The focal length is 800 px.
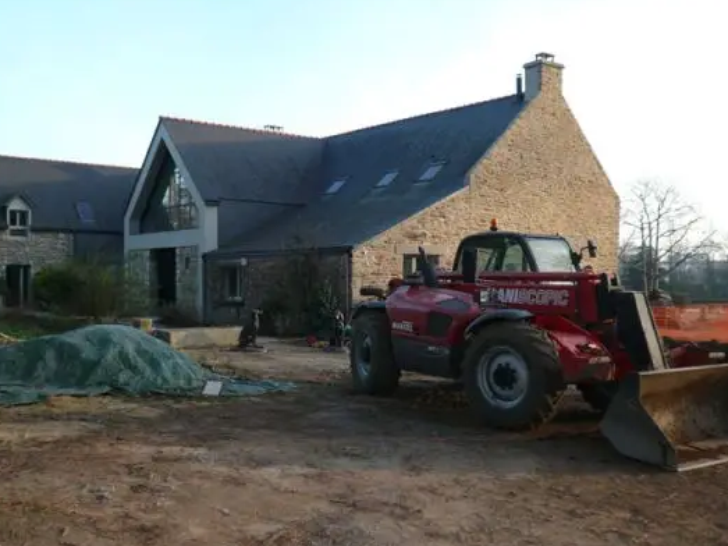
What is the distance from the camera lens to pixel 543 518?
548cm

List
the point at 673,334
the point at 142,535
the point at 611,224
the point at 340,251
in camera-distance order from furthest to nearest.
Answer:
the point at 611,224
the point at 340,251
the point at 673,334
the point at 142,535

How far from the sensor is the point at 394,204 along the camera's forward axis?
76.1 feet

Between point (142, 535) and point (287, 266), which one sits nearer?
point (142, 535)

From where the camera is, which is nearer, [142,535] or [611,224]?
[142,535]

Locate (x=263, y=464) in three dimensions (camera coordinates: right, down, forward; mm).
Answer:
(-855, 1632, 6800)

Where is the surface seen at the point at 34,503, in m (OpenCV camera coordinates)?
(-2.24, 1.56, 5.36)

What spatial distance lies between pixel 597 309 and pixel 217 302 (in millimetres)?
18361

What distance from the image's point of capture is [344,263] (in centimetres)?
2065

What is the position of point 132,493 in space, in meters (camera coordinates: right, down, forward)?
(-1.67, 1.60, 5.74)

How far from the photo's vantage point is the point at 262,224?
86.9ft

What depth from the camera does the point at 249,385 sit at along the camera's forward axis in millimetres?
11245

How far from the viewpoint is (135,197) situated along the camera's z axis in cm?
2946

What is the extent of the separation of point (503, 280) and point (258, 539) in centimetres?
495

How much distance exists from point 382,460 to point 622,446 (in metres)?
2.10

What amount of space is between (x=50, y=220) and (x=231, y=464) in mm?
30195

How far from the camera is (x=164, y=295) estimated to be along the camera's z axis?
29.5m

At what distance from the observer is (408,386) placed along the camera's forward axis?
11.7m

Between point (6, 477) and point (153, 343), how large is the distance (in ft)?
17.5

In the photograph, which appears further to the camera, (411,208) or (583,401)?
(411,208)

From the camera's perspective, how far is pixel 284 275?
22.1 metres

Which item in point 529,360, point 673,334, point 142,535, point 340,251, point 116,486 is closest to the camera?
point 142,535

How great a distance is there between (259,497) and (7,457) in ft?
8.07
